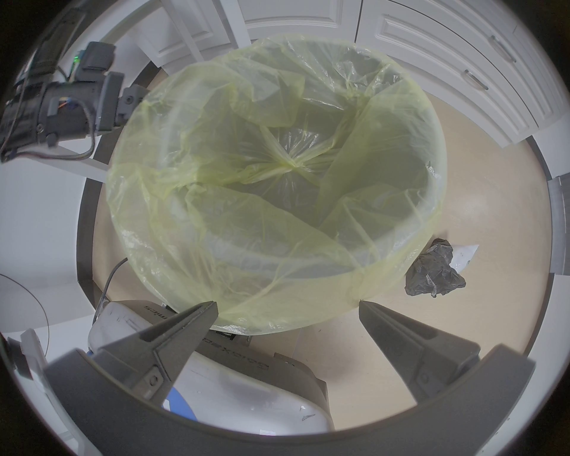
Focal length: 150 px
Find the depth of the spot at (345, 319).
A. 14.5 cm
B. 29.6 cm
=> B
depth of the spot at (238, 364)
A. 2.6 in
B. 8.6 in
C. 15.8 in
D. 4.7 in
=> D
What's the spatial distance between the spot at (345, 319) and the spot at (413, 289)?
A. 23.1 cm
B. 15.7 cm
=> B
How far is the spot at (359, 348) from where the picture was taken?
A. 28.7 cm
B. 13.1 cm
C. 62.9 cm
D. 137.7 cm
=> A
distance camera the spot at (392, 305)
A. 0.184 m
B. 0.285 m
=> B
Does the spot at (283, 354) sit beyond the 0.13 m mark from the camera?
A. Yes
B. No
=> A
